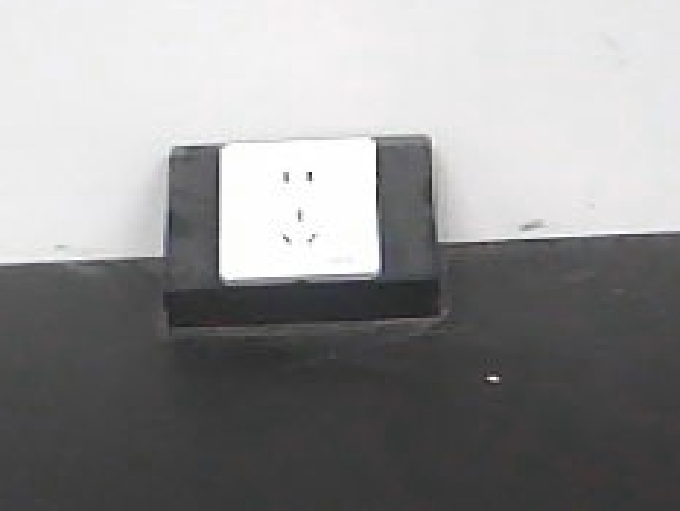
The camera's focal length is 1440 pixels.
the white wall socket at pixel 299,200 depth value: 76.8 centimetres
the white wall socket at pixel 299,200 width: 8.4 centimetres
